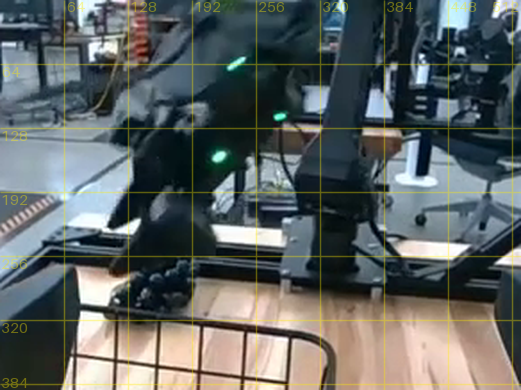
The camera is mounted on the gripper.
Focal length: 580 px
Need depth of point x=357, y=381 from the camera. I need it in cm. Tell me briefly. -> Measured from the camera, point x=357, y=381 is 53.5 cm away.
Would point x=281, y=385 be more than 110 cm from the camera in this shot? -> Nope.
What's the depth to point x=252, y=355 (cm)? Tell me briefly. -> The distance from the camera to point x=252, y=355 is 57.1 cm.
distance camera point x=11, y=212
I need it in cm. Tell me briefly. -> The range from the camera to point x=11, y=212 is 329.3 cm.
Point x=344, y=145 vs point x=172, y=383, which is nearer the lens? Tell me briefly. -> The nearer to the camera, of point x=344, y=145 and point x=172, y=383, is point x=172, y=383.
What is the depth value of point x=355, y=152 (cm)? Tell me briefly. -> Point x=355, y=152 lies at roughly 63.8 cm from the camera.
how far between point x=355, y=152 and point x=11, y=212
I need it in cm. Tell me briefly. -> Point x=355, y=152 and point x=11, y=212 sit about 307.4 cm from each other.
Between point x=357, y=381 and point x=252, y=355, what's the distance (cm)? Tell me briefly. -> The Euclidean distance from point x=357, y=381 to point x=252, y=355 measures 10.5 cm.
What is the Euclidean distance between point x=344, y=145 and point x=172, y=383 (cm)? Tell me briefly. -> The 3D distance between point x=344, y=145 and point x=172, y=383 comes to 30.5 cm.
